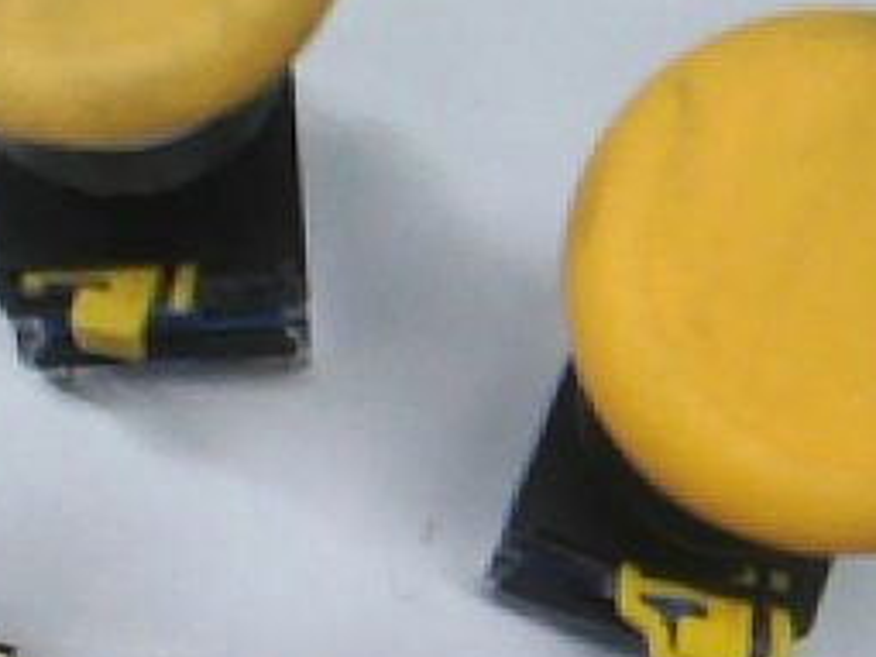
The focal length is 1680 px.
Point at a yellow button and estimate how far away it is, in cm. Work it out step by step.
Location: (846, 287)
Opposite edges: (845, 12), (845, 552)
Apparent size = 552 − 12 = 540 px
Actual size ≈ 3.7 cm
Depth = focal length × actual size ÷ apparent size = 1680 × 3.7 ÷ 540 = 11.5 cm
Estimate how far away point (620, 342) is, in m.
0.112
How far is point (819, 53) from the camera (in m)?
0.115
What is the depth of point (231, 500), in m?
0.182
